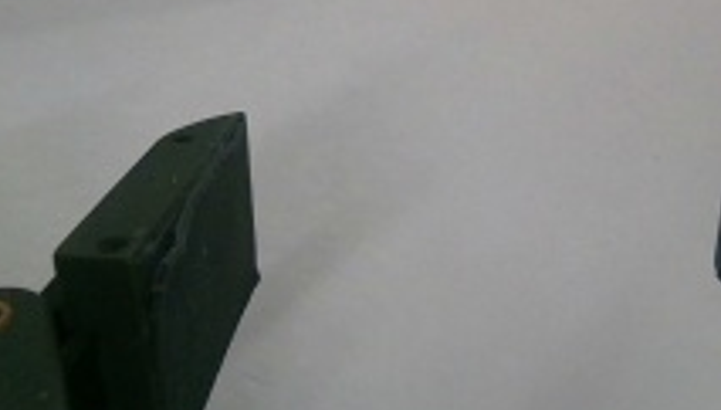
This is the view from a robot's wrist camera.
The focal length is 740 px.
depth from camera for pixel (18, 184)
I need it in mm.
140 mm or so.
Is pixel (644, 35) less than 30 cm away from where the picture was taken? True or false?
true
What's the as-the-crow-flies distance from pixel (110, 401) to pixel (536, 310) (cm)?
About 11.6 cm apart.
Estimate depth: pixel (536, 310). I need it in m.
Pixel (536, 310) sits about 0.170 m away.
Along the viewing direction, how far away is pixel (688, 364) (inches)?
Depth: 7.1 in.
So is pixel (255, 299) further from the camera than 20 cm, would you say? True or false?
false
